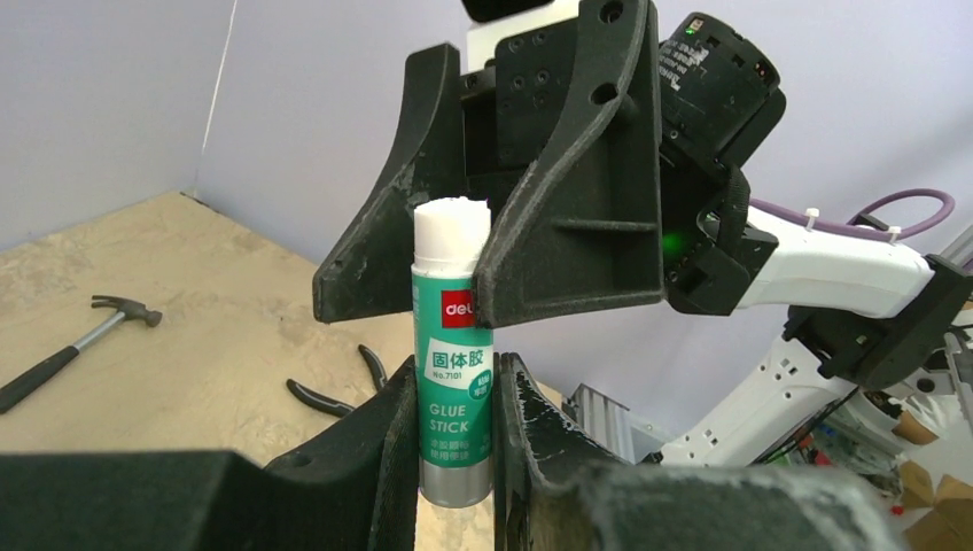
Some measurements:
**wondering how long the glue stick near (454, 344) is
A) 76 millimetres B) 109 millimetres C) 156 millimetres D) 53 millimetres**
A

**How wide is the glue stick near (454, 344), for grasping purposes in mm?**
18 millimetres

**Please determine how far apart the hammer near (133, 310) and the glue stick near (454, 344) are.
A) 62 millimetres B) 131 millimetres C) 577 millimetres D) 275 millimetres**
C

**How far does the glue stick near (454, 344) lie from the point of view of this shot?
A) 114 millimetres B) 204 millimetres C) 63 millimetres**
A

